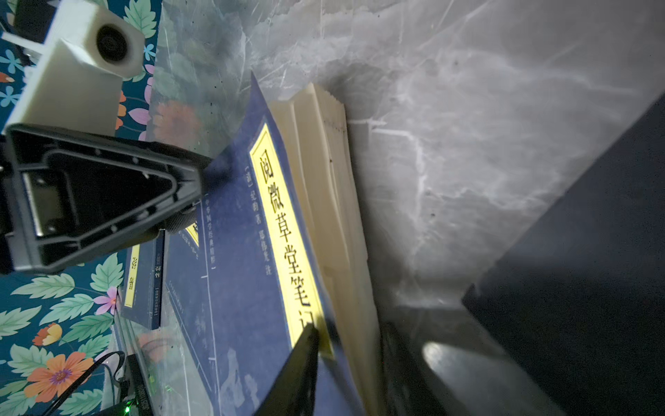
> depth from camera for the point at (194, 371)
approx. 20.9 centimeters
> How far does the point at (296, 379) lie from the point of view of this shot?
approx. 6.7 centimeters
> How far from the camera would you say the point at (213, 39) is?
approx. 22.6 centimeters
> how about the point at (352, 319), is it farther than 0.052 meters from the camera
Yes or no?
yes
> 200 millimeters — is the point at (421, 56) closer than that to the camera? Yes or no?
yes
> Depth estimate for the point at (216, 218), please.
approx. 15.8 centimeters
